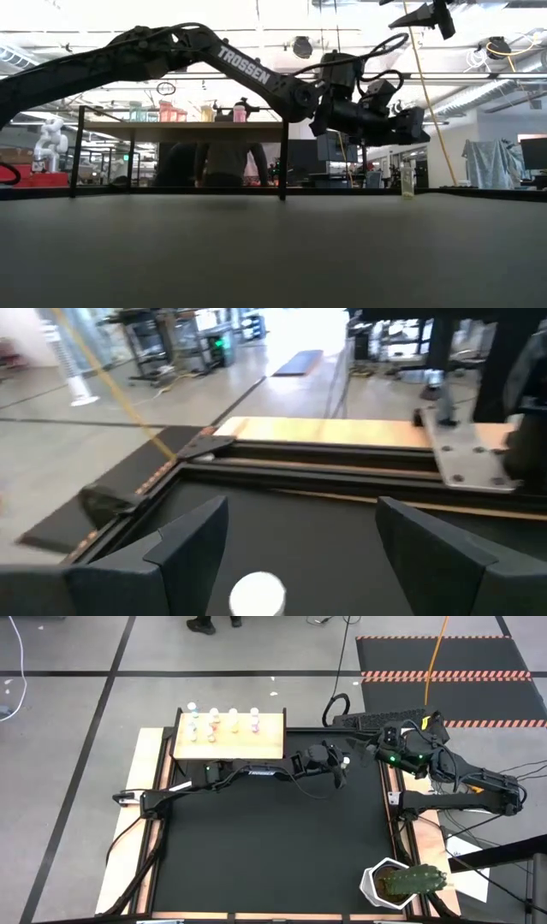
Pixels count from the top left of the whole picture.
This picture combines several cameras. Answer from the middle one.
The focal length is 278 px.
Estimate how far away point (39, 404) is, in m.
3.733
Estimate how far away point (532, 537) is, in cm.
20.1
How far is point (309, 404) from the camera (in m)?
2.645
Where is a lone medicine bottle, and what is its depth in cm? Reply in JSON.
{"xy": [257, 595], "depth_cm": 12.8}
